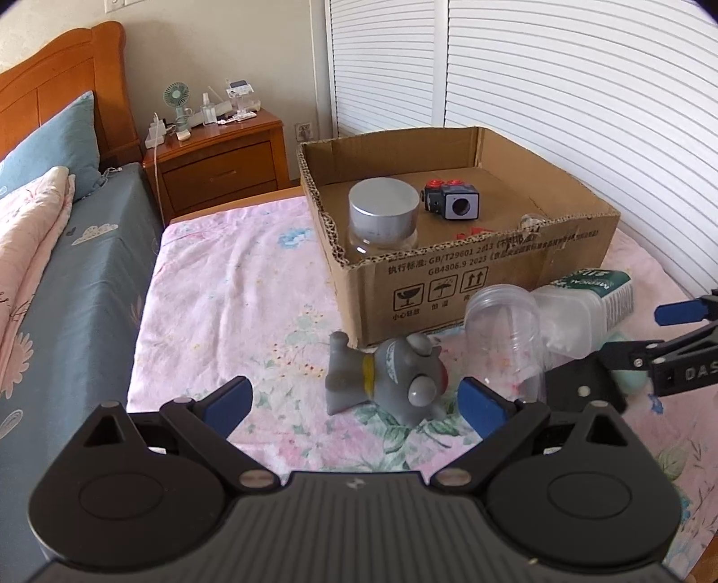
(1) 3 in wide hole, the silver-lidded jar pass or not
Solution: yes
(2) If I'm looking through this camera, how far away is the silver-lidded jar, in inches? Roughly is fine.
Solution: approximately 7 in
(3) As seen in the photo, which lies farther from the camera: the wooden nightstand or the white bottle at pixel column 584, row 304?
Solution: the wooden nightstand
